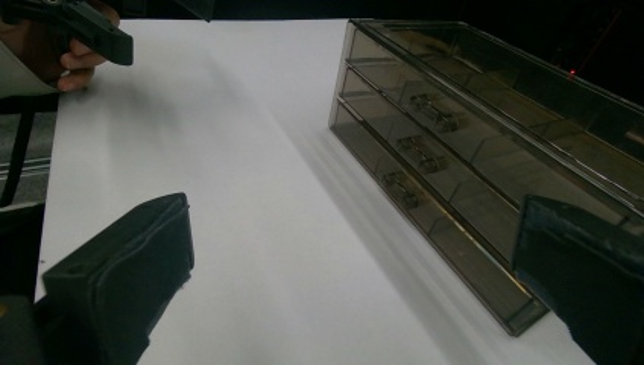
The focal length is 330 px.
What is the depth value of the drawer box @ (456, 152)? Give it in inches.
8.1

distance camera the surface at (488, 87)
Give it in inches.
11.3

Looking at this photo, what's the depth of the surface at (415, 126)? Give it in inches.
9.1

What's the depth of the surface at (511, 216) in this frame? Give it in inches.
7.1

